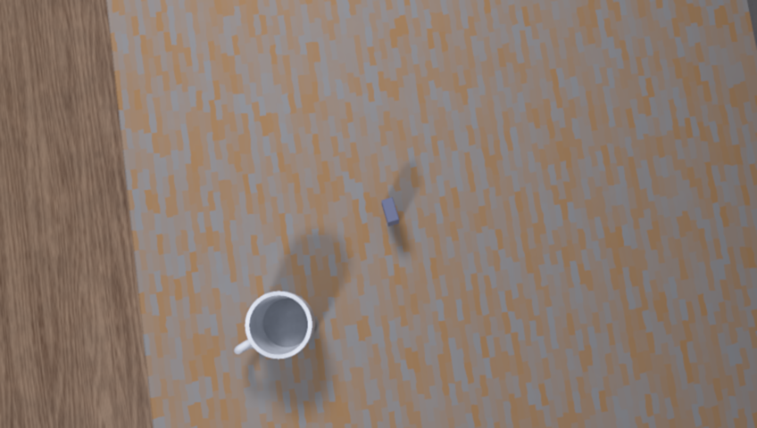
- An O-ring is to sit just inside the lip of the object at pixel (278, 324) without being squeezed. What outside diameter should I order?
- 7.4 cm.
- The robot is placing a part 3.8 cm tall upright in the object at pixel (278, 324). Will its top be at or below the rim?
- Yes.
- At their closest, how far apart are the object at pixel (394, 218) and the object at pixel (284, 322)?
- 14.8 cm.
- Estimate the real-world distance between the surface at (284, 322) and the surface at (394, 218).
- 20.8 cm.
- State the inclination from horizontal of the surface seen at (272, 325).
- 0°.
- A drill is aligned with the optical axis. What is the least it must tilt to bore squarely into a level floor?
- 6°.
